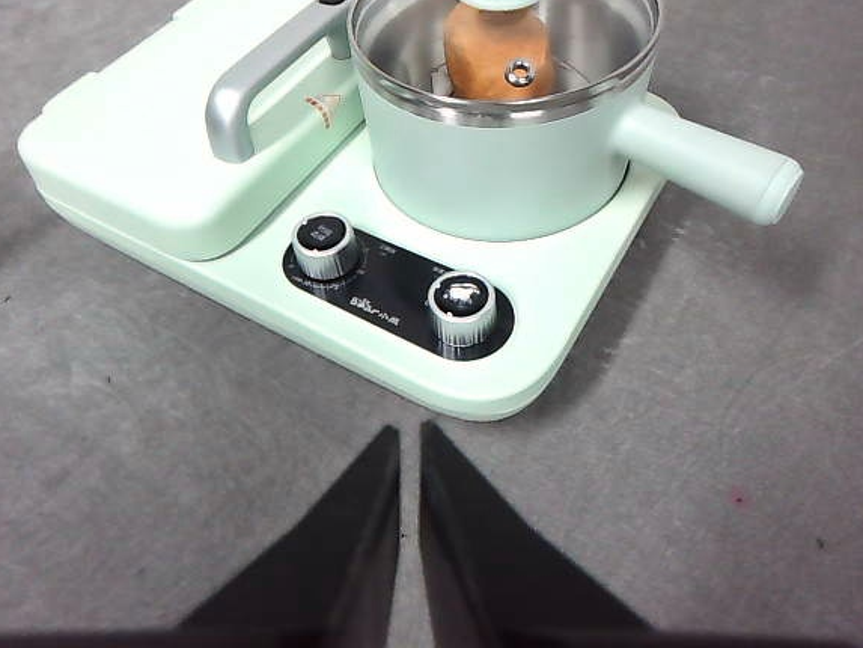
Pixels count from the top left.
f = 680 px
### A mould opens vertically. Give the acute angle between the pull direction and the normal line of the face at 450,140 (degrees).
90

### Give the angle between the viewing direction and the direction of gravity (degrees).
36

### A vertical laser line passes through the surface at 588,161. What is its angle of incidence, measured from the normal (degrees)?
88

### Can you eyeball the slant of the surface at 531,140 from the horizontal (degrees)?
88

